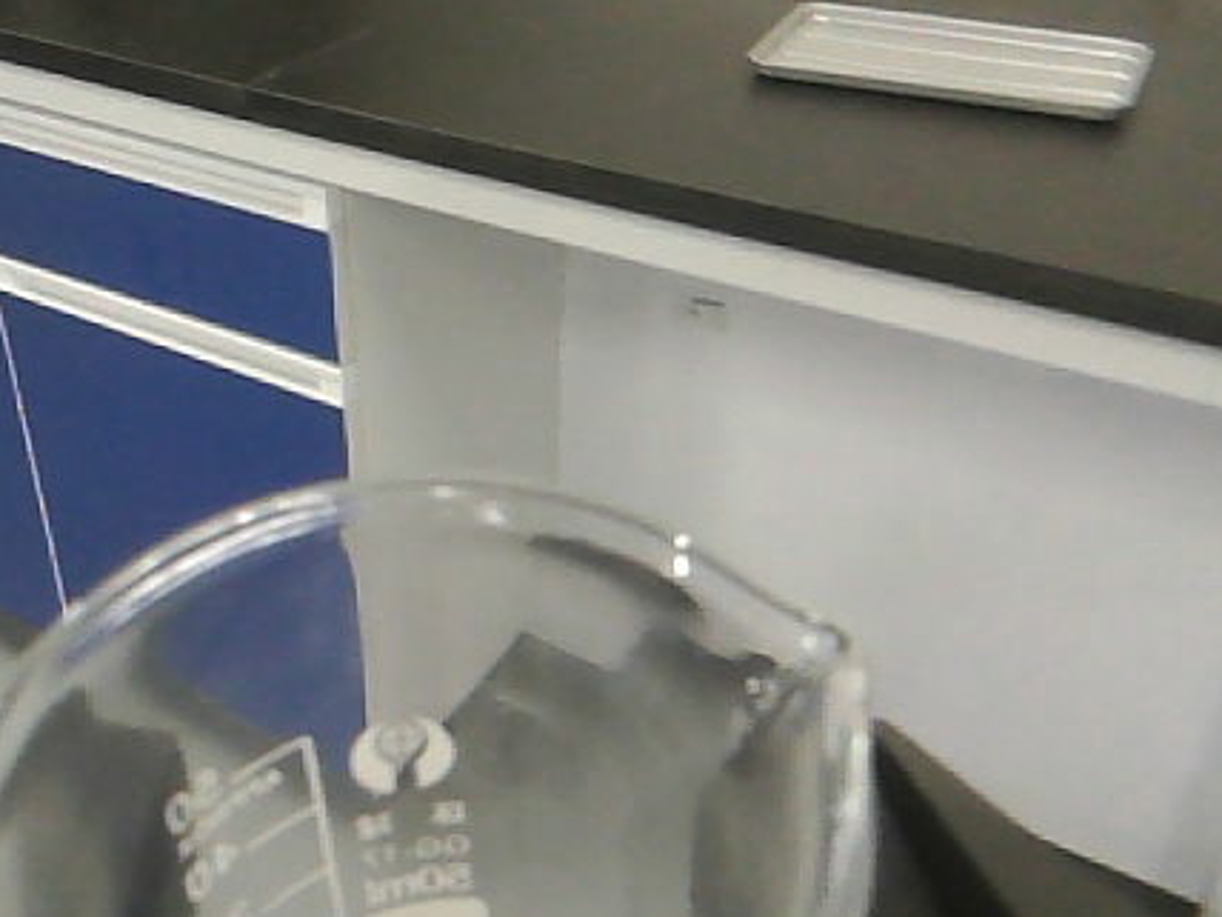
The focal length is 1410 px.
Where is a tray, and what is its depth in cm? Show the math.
Location: (829, 41)
Opposite edges: (766, 35), (1139, 83)
Size in the image = sqrt((1139 - 766)**2 + (83 - 35)**2) = 376 px
Actual size ~ 24.2 cm
Distance = focal length * actual size / size in the image = 1410 * 24.2 / 376 = 90.8 cm
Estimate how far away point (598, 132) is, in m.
0.873
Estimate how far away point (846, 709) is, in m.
0.104
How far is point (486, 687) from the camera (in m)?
0.122
